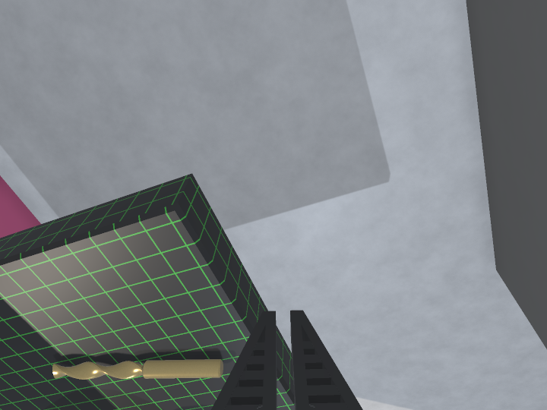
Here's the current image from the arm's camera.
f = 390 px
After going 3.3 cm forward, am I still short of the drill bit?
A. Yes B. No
A. Yes
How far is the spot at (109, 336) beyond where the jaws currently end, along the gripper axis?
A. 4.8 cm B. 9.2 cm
A. 4.8 cm
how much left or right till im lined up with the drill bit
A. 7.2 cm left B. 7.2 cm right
A. 7.2 cm left
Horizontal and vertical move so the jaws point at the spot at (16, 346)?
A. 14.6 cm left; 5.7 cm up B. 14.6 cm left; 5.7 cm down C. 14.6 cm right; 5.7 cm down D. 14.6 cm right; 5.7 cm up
B. 14.6 cm left; 5.7 cm down
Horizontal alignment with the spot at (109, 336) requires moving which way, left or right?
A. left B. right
A. left
